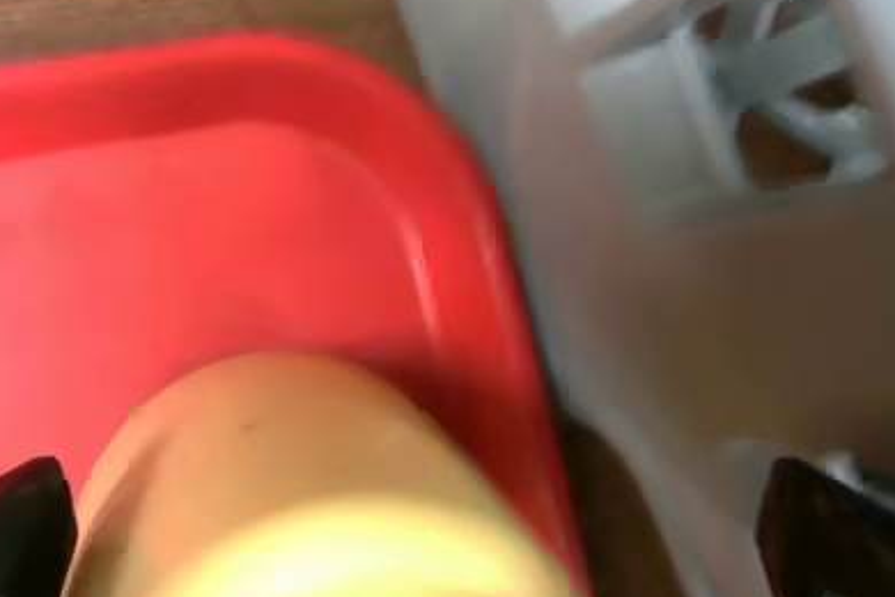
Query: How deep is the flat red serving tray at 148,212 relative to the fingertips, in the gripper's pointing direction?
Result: Around 6.3 cm.
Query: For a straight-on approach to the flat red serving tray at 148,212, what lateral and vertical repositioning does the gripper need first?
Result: Left: 5.4 cm; up: 1.1 cm.
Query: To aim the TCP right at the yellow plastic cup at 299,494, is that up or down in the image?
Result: Up.
